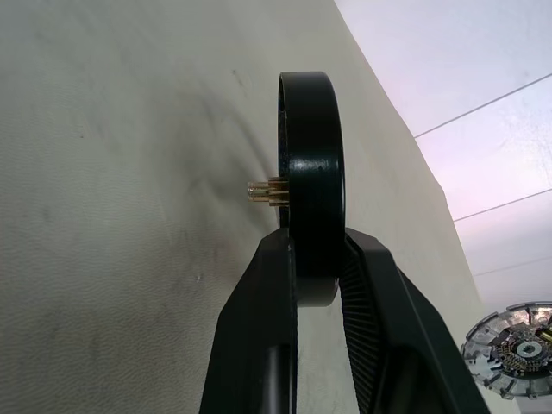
camera depth of the surface at (151, 375) = 10.2 cm
the surface at (193, 253) distance from lens = 13.5 cm
the surface at (363, 30) or the surface at (538, 147) nearer camera = the surface at (363, 30)
